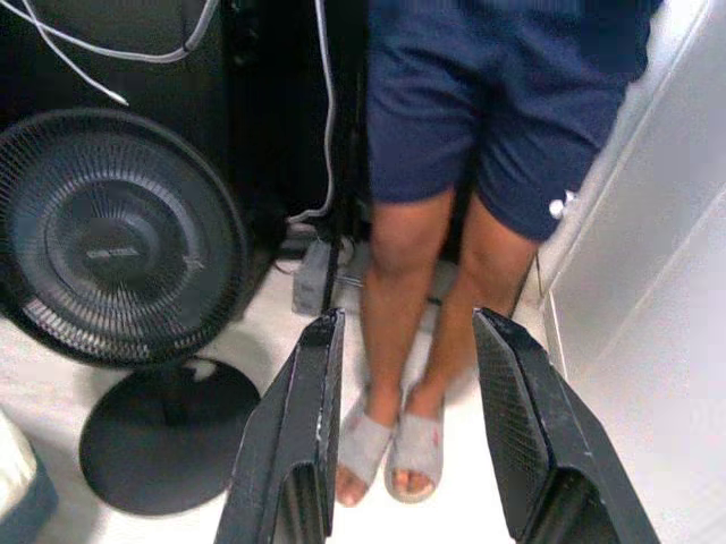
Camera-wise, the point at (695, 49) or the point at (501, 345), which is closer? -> point at (501, 345)
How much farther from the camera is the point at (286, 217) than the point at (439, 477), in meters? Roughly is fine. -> 0.34
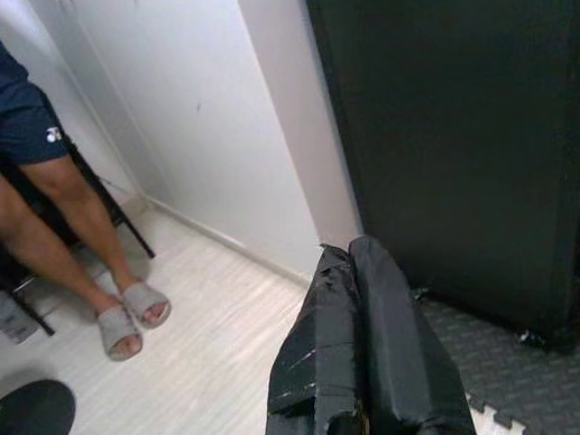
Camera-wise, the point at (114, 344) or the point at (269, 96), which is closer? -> point at (269, 96)
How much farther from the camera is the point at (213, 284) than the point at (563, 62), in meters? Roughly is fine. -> 0.79
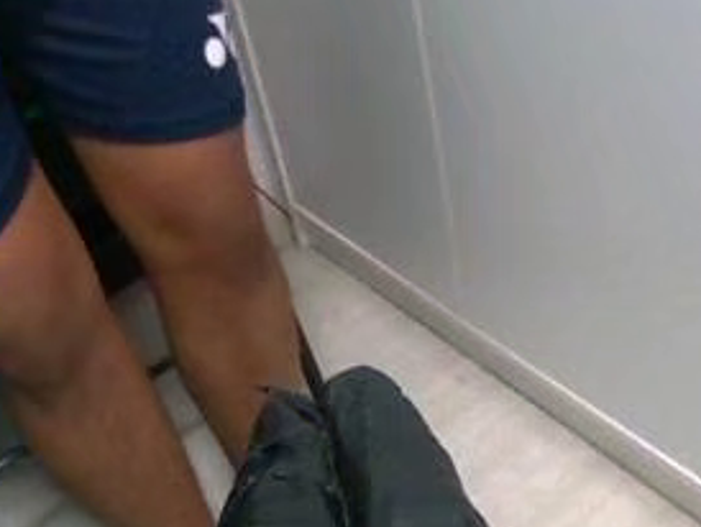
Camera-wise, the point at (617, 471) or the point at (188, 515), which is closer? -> point at (188, 515)
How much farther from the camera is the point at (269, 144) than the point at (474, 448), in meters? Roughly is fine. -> 0.23
